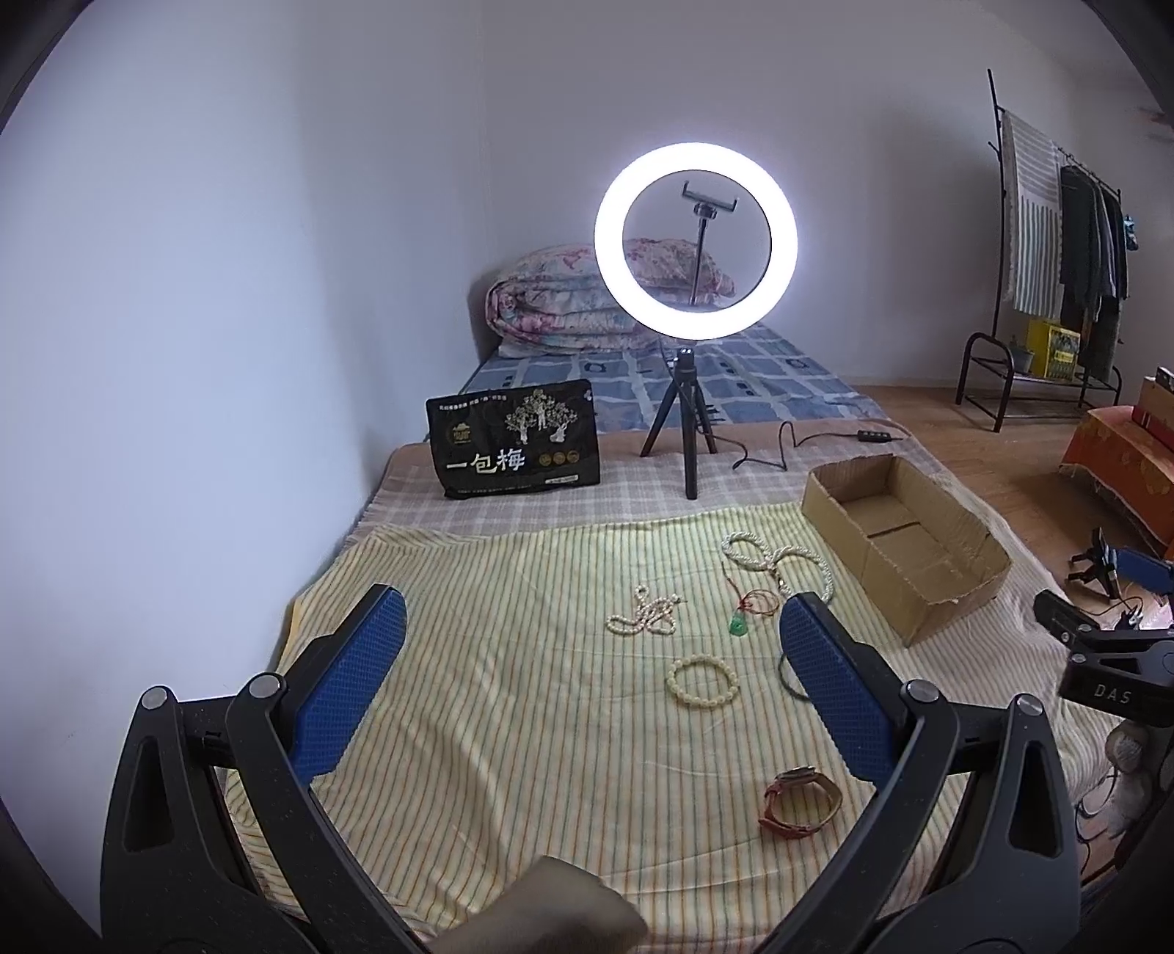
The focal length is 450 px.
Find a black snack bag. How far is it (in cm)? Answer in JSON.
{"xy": [515, 439], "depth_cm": 62.2}
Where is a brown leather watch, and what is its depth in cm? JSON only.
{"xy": [800, 776], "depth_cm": 24.2}
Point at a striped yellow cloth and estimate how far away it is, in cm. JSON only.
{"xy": [519, 733], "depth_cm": 32.0}
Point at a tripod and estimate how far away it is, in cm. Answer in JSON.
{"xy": [682, 385], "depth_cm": 61.0}
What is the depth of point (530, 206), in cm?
153.9
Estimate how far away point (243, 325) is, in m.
0.366
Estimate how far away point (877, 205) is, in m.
1.438
